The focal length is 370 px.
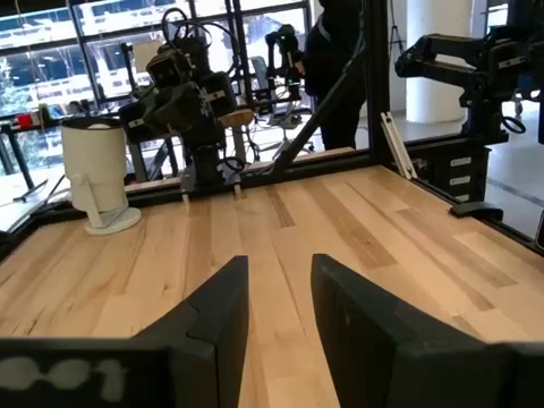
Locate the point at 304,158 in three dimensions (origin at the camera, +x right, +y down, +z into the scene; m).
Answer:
(0.072, -0.104, 0.844)

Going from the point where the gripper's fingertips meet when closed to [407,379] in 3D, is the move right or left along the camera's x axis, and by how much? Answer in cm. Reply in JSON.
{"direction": "right", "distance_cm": 1.8}

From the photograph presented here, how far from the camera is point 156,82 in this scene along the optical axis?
0.569m

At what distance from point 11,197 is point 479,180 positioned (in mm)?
4385

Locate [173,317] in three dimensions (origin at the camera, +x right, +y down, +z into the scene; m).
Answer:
(-0.018, 0.021, 0.067)

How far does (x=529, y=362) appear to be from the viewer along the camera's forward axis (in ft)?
0.123

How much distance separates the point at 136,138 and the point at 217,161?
18.5 centimetres

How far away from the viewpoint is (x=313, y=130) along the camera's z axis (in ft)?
2.486

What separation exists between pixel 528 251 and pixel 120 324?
463 mm

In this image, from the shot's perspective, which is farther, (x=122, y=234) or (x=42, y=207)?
(x=42, y=207)

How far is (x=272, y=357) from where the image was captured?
1.065 ft

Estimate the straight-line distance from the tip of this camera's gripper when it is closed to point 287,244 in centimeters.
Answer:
41.0

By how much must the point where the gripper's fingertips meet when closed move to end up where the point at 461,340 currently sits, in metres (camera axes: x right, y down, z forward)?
(0.028, 0.002, -0.048)

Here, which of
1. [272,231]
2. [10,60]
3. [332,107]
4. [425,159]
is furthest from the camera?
[10,60]

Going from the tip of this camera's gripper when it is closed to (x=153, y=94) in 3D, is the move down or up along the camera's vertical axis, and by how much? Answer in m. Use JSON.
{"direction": "up", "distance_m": 0.191}

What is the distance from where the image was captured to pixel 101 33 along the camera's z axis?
3898mm

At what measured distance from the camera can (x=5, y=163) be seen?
4.059m

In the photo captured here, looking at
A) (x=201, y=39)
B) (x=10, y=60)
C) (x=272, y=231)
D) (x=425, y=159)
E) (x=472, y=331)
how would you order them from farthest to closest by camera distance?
1. (x=10, y=60)
2. (x=425, y=159)
3. (x=201, y=39)
4. (x=272, y=231)
5. (x=472, y=331)

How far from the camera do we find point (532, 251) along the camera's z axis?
0.426 meters

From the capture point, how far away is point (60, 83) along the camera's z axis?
12.948ft

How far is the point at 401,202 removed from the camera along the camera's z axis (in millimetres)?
604

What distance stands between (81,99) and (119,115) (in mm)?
4055

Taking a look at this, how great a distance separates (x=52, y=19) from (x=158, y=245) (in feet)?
14.467

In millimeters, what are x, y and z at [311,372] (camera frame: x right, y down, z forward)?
(32, 139, 304)

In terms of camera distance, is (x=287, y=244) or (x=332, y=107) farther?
(x=332, y=107)

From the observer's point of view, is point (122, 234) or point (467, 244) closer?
point (467, 244)

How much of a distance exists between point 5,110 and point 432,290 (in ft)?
16.053
